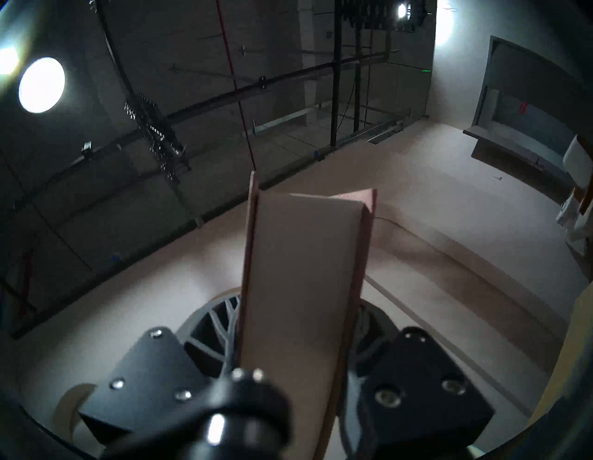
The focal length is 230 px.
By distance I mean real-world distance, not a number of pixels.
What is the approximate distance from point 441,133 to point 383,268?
2951 mm

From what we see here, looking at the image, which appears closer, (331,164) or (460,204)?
(460,204)

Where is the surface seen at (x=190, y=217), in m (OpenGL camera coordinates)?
(-0.962, 0.103, -2.108)

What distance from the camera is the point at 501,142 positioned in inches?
99.30

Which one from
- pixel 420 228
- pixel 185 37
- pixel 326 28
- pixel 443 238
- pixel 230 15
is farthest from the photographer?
pixel 326 28

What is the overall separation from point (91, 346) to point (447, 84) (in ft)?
17.642

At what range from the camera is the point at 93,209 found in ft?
5.350

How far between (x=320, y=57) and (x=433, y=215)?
4162 mm

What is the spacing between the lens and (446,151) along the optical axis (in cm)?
294.3

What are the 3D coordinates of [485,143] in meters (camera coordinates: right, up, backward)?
(2.869, 1.246, -2.832)

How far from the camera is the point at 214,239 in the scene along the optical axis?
79.05 inches

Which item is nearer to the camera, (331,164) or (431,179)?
(431,179)

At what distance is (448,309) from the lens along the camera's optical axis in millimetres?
1482

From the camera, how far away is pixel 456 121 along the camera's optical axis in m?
3.315

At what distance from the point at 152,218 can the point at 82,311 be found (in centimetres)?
102.3

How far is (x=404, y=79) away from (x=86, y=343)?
6692 mm

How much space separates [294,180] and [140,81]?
1.853m

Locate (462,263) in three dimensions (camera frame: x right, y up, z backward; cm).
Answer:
(141.1, -28.8, -169.2)

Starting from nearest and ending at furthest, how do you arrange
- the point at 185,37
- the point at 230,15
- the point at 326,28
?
the point at 185,37 < the point at 230,15 < the point at 326,28

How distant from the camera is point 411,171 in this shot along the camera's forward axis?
2.355m

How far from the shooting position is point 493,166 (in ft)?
8.591

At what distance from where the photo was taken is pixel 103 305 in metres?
1.620

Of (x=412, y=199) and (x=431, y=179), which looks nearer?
(x=412, y=199)
